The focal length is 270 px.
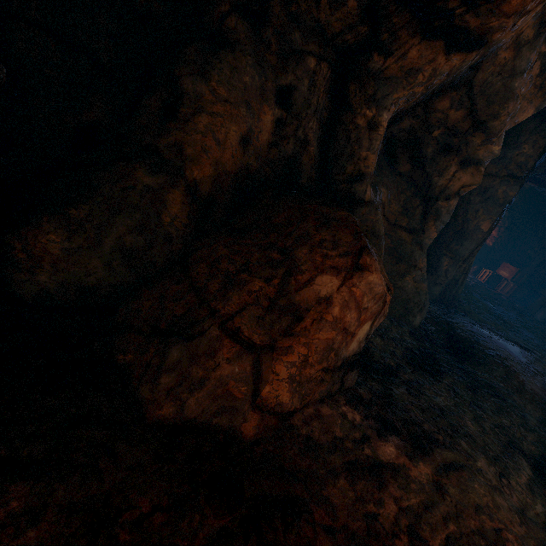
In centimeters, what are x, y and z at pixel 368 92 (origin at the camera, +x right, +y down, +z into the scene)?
(108, -204, 309)

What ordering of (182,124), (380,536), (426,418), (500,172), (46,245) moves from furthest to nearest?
(500,172), (426,418), (182,124), (46,245), (380,536)

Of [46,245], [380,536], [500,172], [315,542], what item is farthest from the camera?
[500,172]

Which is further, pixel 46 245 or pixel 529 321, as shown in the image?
pixel 529 321

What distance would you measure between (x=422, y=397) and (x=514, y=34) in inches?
150

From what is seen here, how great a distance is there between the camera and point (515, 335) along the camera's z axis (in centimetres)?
699

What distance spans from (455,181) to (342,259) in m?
3.40

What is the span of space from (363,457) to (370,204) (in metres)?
2.69

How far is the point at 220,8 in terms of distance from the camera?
2.59 meters

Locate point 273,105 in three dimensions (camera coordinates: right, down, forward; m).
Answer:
(0.00, -1.76, 2.86)

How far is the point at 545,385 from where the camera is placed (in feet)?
14.1

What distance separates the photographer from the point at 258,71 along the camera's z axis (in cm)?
273

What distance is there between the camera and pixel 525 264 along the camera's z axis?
528 inches

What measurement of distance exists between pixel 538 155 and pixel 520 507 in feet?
20.4

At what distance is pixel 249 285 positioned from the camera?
202cm

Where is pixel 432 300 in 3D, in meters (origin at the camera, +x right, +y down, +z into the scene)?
(3.94, 0.68, 6.73)

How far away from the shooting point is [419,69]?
9.23 ft

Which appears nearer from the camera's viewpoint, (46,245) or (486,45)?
(46,245)

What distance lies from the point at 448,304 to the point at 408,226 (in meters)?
3.48

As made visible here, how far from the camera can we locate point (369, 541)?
58.9 inches

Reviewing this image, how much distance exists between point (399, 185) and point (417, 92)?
5.00 ft

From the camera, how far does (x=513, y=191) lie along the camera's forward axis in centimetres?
566
